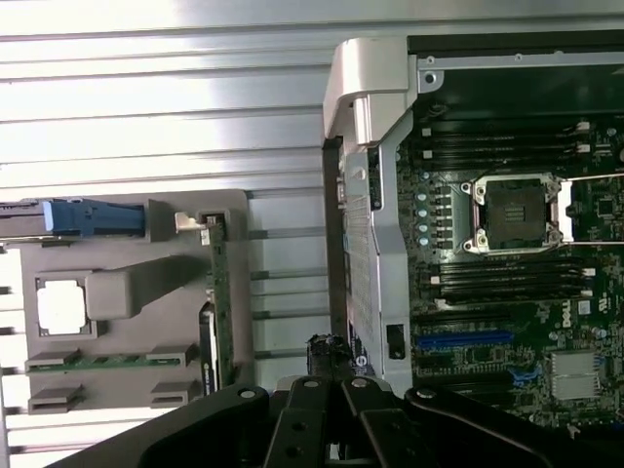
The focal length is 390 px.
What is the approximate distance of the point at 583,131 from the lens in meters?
0.348

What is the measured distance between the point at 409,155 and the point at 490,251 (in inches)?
4.69

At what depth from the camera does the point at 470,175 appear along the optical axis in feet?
1.185

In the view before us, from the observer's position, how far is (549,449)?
78 millimetres

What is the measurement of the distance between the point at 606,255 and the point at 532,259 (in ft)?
0.244

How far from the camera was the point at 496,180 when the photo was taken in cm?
36.1

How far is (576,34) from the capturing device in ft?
0.692

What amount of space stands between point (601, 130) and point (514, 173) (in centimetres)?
9.4

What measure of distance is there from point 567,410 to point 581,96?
0.966 ft

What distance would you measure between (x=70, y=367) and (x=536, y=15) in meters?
0.552

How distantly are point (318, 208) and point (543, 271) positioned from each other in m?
0.224

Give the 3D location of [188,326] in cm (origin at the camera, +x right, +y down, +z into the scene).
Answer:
(-11.9, 8.5, 37.2)

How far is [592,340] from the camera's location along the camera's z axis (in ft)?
1.216

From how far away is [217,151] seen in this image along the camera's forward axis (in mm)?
372

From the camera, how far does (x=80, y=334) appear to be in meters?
0.355

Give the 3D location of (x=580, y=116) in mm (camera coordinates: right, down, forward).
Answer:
(254, -115, 357)

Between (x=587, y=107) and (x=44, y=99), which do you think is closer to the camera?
(x=587, y=107)

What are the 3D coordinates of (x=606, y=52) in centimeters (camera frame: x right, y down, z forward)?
(16.5, -10.4, 21.3)

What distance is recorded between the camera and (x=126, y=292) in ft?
0.756
